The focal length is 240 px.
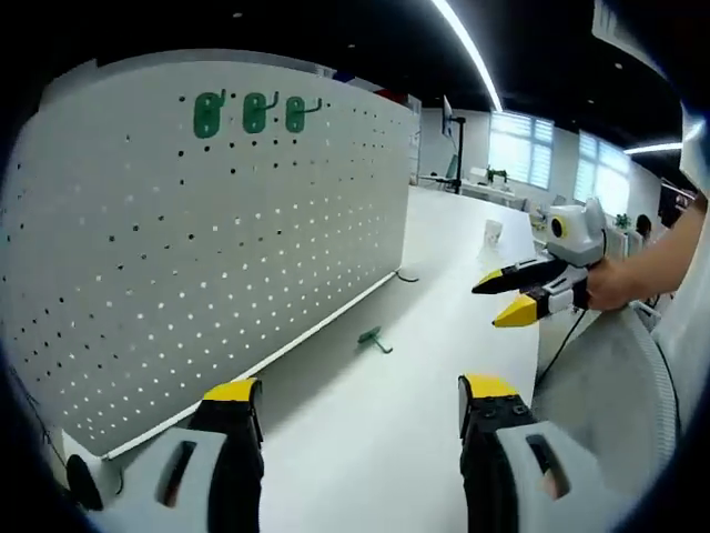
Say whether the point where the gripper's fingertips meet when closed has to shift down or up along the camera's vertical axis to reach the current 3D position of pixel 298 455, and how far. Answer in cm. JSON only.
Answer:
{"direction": "down", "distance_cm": 14.9}

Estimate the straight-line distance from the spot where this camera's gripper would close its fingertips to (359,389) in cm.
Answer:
18.5

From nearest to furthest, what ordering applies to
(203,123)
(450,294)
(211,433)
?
1. (211,433)
2. (203,123)
3. (450,294)

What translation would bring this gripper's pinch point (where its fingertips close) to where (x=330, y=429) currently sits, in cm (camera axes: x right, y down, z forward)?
(-3.0, 13.1, 10.0)

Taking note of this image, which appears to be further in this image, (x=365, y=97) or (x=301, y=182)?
(x=365, y=97)

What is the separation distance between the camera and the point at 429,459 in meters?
0.186

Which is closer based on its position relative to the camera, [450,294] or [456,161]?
[450,294]

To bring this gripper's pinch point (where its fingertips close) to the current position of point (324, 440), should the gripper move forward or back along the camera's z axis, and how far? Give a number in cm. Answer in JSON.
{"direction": "forward", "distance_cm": 8.7}

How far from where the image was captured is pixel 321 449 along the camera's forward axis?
200mm

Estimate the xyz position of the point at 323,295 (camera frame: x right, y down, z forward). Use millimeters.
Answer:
(-55, 39, 363)

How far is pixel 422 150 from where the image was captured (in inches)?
190.26

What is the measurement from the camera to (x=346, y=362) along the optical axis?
12.54 inches

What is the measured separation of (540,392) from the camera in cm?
95.7

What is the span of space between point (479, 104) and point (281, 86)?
6054 millimetres

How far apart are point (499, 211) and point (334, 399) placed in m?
1.559

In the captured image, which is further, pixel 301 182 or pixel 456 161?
pixel 456 161

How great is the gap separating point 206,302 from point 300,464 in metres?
0.199

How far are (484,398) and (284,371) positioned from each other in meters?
0.283

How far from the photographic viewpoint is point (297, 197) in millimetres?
262

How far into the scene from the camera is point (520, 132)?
380.3cm

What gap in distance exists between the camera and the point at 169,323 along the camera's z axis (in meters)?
0.173

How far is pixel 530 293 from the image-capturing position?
0.199 meters

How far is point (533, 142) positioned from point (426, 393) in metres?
6.150

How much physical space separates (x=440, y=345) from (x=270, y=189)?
0.328 metres

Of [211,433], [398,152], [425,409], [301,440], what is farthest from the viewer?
[398,152]

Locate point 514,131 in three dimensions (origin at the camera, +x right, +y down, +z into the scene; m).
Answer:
(3.666, -3.274, 3.890)

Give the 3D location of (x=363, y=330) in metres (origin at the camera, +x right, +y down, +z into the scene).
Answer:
(0.008, 0.098, 0.380)
